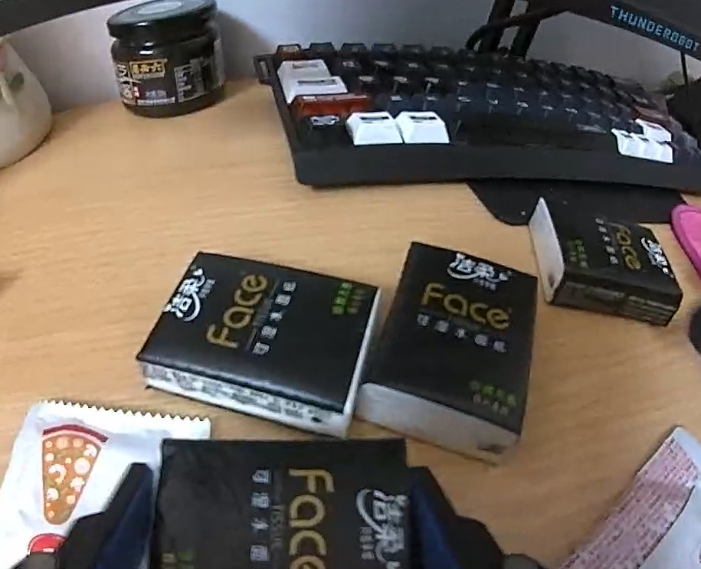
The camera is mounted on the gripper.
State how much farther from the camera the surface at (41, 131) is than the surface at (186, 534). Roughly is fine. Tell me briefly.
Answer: The extra depth of the surface at (41, 131) over the surface at (186, 534) is 142 mm.
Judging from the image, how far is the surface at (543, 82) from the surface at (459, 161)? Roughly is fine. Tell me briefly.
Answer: The real-world distance between the surface at (543, 82) and the surface at (459, 161) is approximately 115 mm.
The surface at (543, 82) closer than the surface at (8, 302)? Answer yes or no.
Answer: no
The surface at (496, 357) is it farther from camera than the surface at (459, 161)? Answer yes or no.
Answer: no
